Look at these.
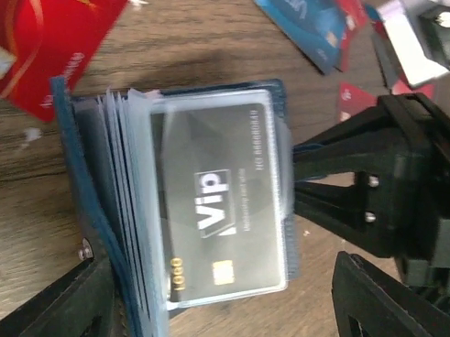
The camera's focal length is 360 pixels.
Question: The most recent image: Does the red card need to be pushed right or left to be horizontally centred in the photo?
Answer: Right.

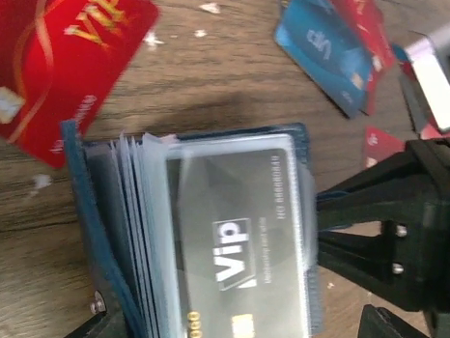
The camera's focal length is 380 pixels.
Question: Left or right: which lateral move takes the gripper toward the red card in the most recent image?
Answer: Left.

